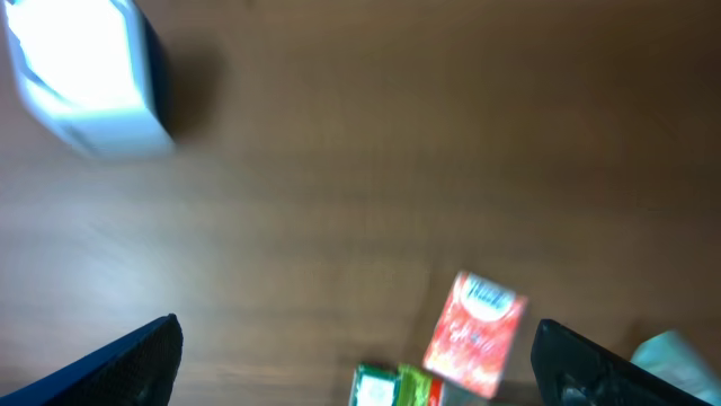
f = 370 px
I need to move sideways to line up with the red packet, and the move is 7.9cm right.
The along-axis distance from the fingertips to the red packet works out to 12.0cm.
